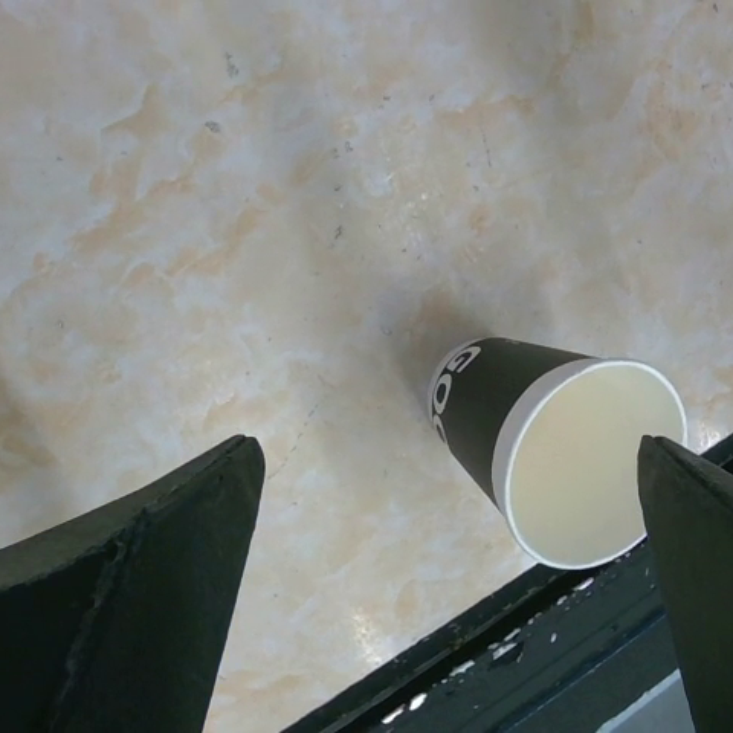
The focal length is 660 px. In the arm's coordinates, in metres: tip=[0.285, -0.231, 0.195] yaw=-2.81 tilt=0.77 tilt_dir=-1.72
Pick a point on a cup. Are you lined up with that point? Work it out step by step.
Cup: at (542, 413)
Where the gripper would land if lowered vertically: (292, 337)
Offset right in the picture ≈ 0.070 m
Offset up in the picture ≈ -0.017 m
Picture right, in the arm's axes = (cos(yaw), sin(yaw)) = (cos(-2.81), sin(-2.81)) = (-0.946, -0.326)
Picture up, in the arm's axes = (-sin(yaw), cos(yaw)) = (0.326, -0.946)
Move = offset right × picture right + offset up × picture up = 0.070 × (-0.946, -0.326) + (-0.017) × (0.326, -0.946) = (-0.072, -0.007) m
Goal = tip + move = (0.285, -0.231) + (-0.072, -0.007) = (0.213, -0.238) m
Distance to move = √((-0.072)² + (-0.007)²) = 0.072 m
Lined up (within 0.02 m)? 0.072 ≥ 0.02, so no
